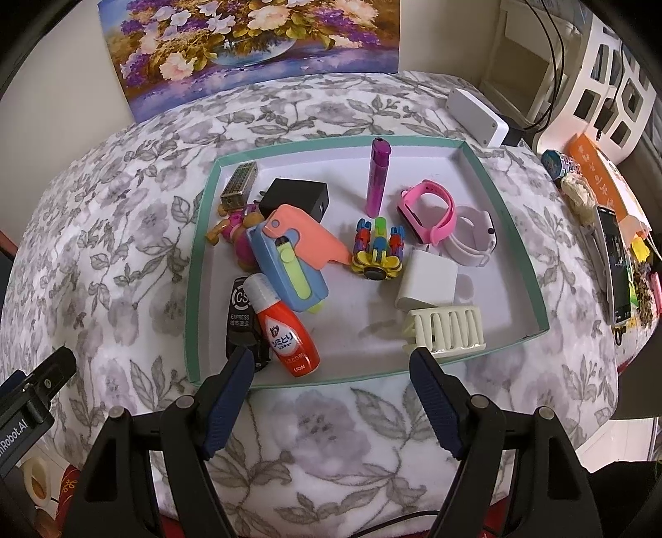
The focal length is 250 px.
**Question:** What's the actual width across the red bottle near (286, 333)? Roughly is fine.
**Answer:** Just about 1 inch.

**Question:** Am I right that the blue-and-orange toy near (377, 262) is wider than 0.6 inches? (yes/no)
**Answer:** Yes

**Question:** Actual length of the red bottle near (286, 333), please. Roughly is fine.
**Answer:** My estimate is 3 inches.

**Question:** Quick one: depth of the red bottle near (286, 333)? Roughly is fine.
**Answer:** The camera is 6 inches from the red bottle near (286, 333).

